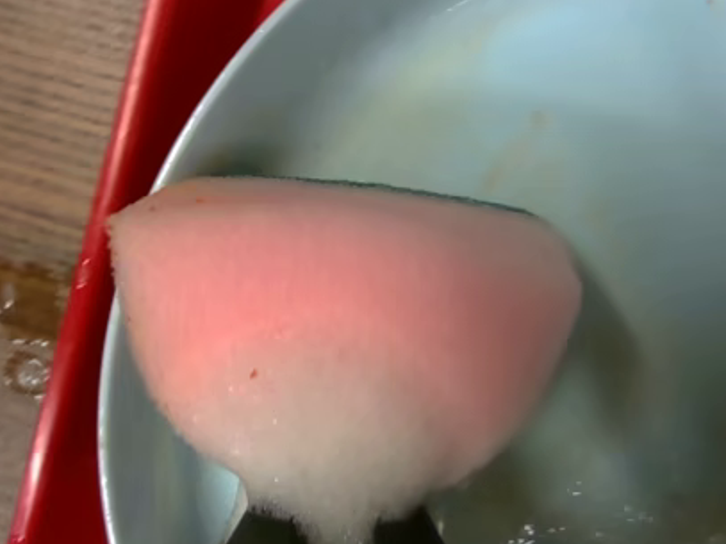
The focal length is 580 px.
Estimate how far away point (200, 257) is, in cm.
7.6
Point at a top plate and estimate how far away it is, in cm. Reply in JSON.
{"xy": [643, 88], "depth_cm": 9.2}
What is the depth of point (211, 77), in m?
0.103
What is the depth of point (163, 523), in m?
0.099
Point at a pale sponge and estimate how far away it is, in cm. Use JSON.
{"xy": [352, 313], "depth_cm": 7.2}
